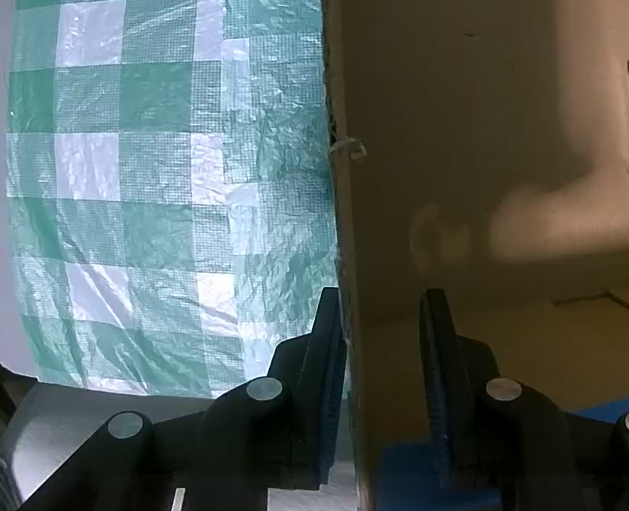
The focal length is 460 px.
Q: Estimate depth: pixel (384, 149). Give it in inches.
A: Approximately 7.0 inches.
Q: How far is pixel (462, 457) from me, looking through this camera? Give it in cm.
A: Maybe 7.1 centimeters.
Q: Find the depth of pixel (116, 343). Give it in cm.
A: 20.8 centimeters from the camera.
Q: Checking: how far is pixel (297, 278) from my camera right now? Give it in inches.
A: It's about 7.7 inches away.
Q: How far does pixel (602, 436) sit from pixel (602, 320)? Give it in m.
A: Just about 0.124 meters.
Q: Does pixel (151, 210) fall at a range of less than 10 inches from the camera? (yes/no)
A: yes
